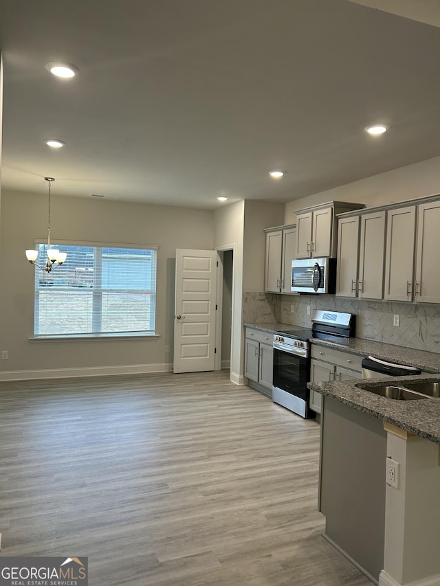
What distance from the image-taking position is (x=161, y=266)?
23.1 ft

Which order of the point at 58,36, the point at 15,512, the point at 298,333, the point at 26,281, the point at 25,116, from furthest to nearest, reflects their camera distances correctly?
the point at 26,281 → the point at 298,333 → the point at 25,116 → the point at 15,512 → the point at 58,36

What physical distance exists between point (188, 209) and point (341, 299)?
323 centimetres

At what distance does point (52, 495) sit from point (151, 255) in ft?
14.9

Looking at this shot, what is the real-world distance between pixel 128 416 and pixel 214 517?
2.17 metres

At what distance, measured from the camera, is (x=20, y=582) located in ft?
6.64

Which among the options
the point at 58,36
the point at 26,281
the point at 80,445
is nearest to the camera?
the point at 58,36

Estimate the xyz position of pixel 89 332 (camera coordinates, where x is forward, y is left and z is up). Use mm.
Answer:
(6621, 2062, -617)

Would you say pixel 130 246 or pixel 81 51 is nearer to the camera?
pixel 81 51

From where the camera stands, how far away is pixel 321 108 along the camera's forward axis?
2.92 m

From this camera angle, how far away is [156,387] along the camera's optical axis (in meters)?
5.98

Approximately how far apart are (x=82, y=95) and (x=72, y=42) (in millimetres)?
674

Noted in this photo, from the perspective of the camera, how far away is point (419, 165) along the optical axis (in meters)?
4.10

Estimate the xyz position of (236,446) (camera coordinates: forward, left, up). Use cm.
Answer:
(388, -15, -142)

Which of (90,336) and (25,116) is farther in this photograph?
(90,336)

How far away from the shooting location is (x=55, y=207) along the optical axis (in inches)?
250

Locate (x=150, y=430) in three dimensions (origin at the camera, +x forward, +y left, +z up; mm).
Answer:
(4230, 695, -1383)

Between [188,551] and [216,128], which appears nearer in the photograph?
[188,551]

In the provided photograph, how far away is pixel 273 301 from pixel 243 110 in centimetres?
382

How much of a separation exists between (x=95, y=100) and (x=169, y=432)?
3.02 meters

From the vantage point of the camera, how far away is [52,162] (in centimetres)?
455

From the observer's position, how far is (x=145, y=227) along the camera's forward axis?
6.88m

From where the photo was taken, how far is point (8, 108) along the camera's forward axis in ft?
10.1
